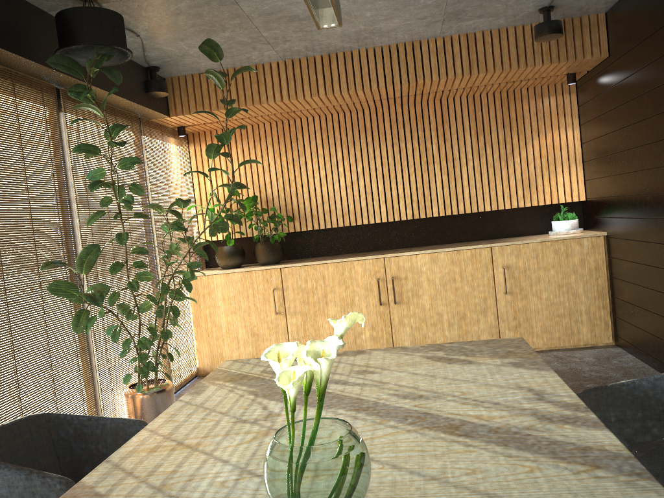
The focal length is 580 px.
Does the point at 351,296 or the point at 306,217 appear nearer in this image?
the point at 351,296

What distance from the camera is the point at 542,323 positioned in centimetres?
651

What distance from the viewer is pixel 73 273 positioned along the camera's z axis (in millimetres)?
4675

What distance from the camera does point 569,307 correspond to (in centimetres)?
647

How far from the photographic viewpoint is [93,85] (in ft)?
15.8

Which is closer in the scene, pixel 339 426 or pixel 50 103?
pixel 339 426

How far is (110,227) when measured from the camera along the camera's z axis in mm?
5334

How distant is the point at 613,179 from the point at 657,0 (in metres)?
1.90

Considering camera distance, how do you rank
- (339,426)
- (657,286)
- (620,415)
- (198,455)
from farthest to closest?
(657,286)
(620,415)
(198,455)
(339,426)

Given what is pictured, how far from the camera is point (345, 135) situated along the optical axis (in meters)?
7.26

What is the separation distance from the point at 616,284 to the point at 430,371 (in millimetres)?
4247

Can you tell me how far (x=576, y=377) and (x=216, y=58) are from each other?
172 inches

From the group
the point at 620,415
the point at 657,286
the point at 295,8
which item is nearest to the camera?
the point at 620,415

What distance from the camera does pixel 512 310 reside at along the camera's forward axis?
6547mm

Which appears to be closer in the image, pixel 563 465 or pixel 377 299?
pixel 563 465

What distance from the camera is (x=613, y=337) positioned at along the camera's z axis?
646 cm

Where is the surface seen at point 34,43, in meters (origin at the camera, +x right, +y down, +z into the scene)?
(-2.11, -1.46, 4.07)

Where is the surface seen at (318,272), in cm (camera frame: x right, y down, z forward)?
(-16, 27, 680)

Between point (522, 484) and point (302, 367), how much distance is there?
28.2 inches

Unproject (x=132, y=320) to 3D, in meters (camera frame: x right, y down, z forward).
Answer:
(-1.76, 0.63, 5.07)

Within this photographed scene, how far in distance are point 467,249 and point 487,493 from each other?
5146 mm

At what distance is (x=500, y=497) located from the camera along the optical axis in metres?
1.57

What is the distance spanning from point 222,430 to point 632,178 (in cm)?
479
